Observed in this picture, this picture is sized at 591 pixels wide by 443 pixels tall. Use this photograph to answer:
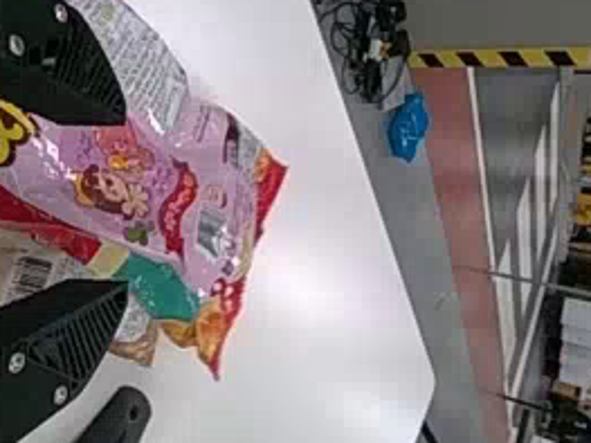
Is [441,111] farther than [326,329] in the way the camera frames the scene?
Yes

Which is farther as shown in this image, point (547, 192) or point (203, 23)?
point (547, 192)

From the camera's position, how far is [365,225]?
695 mm

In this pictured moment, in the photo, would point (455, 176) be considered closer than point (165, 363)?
No

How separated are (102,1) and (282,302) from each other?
1.156 ft

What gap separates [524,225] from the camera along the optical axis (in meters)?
6.050

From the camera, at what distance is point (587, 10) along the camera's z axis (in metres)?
1.828

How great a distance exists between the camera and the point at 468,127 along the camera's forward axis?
344.7cm

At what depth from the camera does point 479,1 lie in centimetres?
199.5

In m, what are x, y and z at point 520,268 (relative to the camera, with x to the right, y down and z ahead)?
(2.832, 0.592, 6.214)

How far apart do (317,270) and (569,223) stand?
10.287m

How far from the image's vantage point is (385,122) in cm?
231.9

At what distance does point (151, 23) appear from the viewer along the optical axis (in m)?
0.339

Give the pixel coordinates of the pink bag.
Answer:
[131,187]

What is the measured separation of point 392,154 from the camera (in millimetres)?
2457

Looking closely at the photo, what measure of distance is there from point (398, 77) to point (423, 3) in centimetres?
33.3

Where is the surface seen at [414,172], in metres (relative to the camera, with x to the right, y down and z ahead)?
(0.669, -0.281, 2.753)

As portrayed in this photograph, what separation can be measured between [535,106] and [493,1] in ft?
13.250
